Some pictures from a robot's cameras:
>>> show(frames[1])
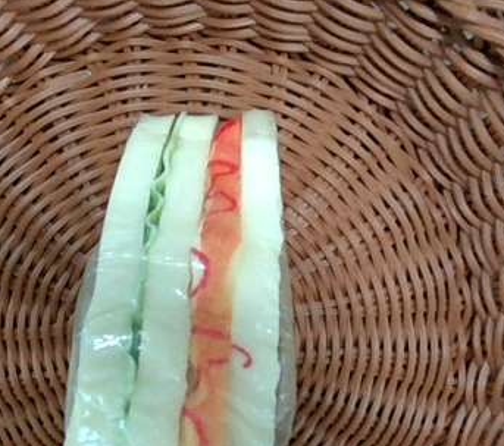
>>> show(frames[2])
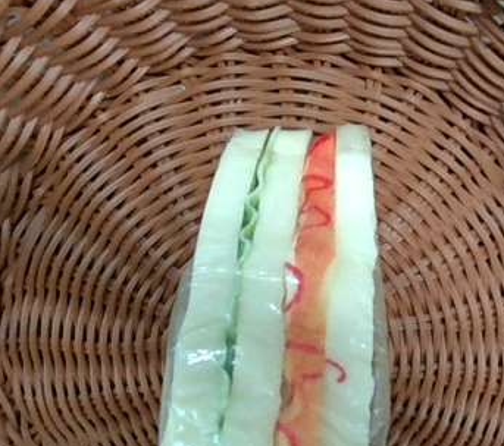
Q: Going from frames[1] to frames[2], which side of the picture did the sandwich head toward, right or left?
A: right
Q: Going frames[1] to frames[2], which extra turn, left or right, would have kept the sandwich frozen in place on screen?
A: right
